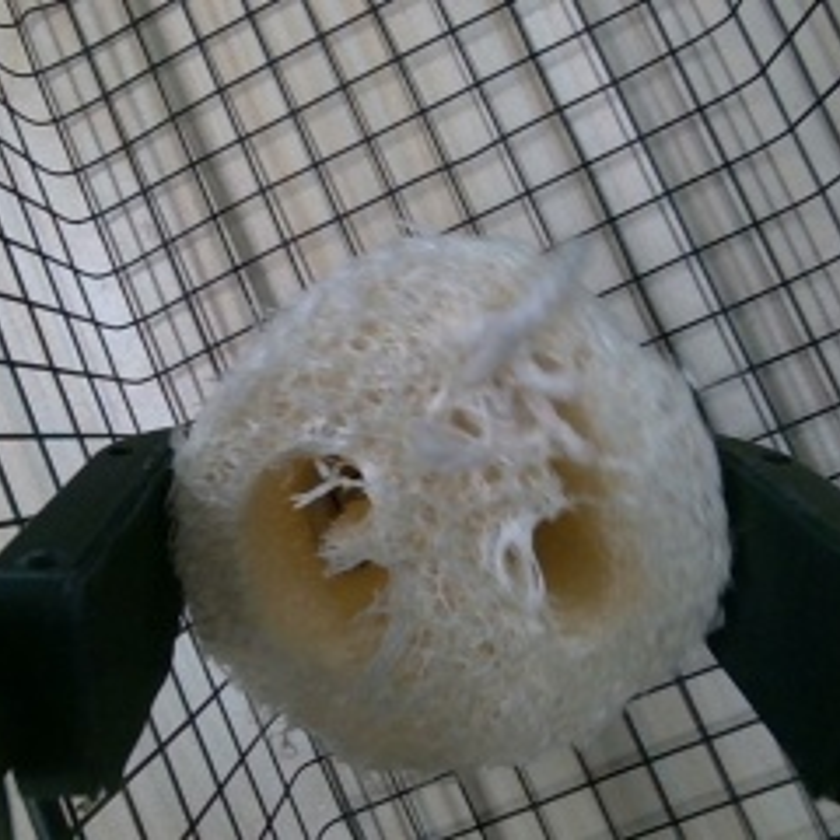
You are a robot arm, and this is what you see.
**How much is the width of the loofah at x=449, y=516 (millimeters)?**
51 mm

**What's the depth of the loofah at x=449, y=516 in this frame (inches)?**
2.8 in

